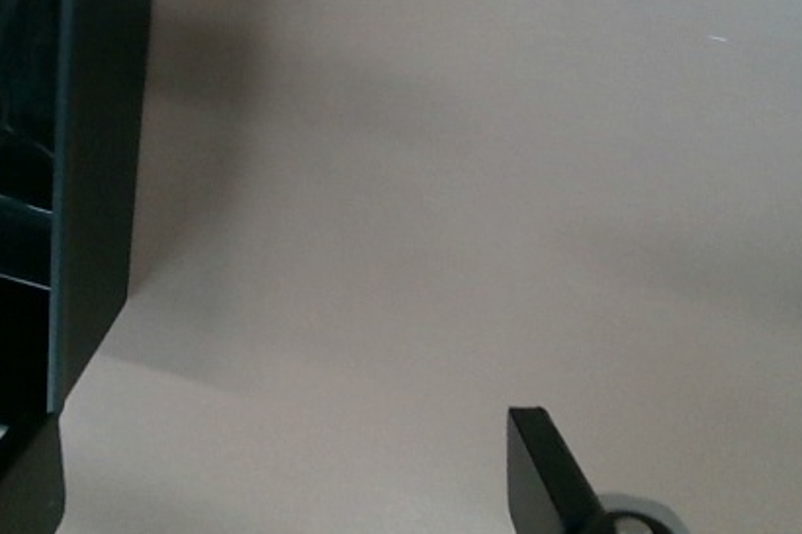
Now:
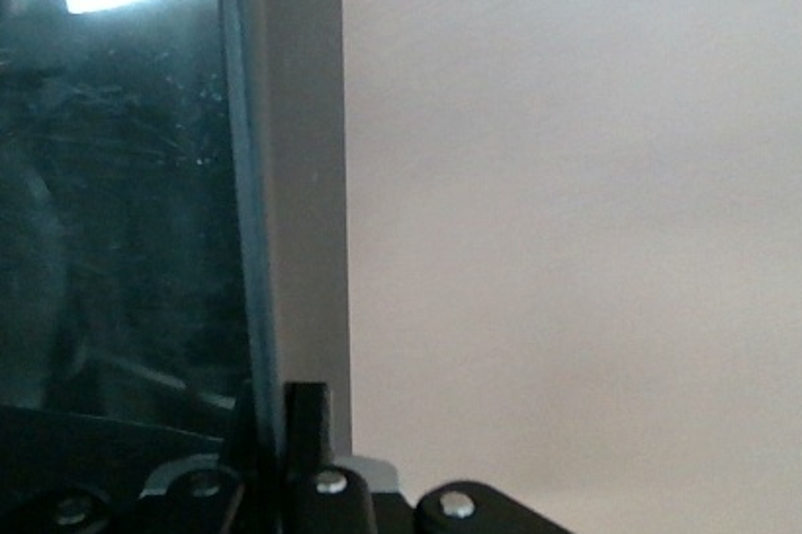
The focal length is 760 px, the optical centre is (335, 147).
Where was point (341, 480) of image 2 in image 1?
on the gripper
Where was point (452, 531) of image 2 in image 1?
on the gripper
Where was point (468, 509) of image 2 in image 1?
on the gripper
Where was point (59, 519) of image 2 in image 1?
on the gripper
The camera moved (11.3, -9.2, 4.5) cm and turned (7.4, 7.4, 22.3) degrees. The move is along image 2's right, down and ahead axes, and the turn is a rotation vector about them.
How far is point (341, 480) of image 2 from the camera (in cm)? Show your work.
In image 1: it moves with the camera, so can't triangulate
Depth by eye ≈ 11.7 cm
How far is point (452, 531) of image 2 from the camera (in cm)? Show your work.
In image 1: it moves with the camera, so can't triangulate
Depth by eye ≈ 10.4 cm
